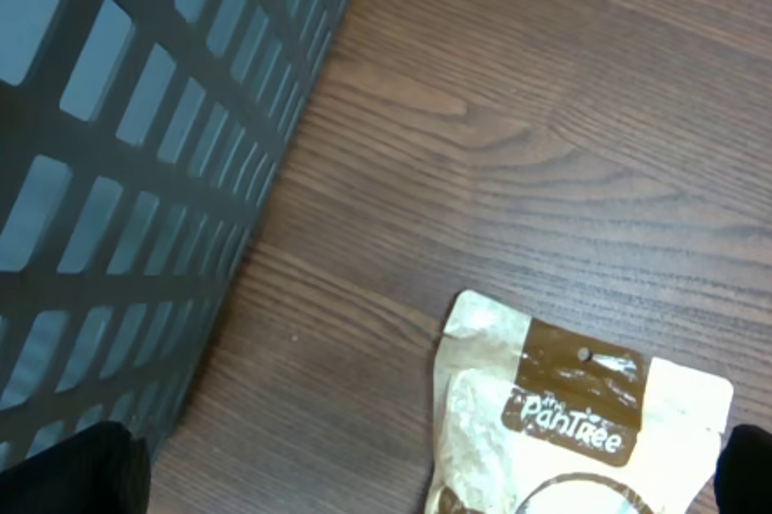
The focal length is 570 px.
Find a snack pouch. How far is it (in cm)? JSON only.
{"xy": [579, 423], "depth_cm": 30.1}
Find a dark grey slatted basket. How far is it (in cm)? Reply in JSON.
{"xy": [85, 69], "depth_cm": 12.3}
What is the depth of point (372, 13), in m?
0.342
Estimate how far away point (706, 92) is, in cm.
33.2
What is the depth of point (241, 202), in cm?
26.5
